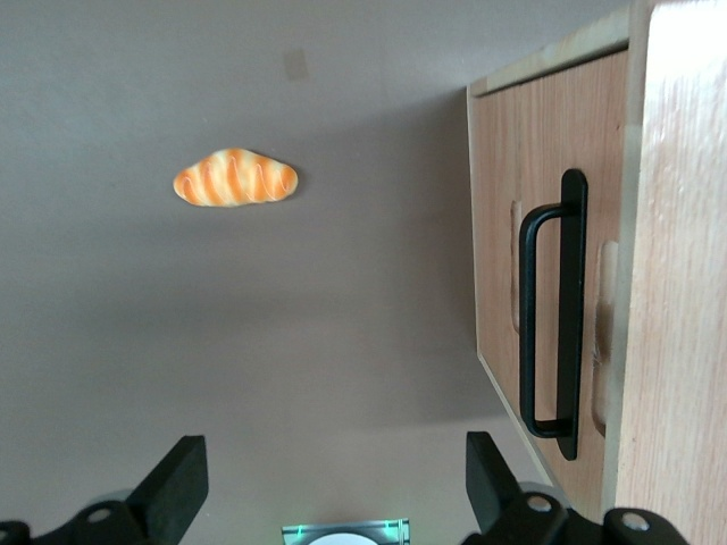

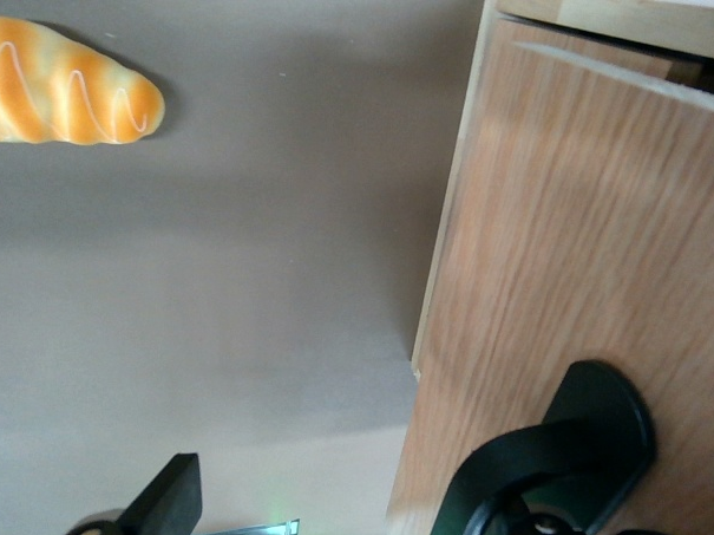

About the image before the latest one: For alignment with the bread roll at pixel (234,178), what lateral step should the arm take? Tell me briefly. Should be 130 mm left.
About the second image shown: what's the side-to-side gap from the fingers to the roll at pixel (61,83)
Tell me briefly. Probably 146 mm left.
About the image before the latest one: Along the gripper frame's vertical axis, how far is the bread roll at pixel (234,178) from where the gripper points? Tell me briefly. Looks like 107 mm up.
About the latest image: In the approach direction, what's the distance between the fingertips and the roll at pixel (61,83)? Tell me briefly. That'd be 101 mm.
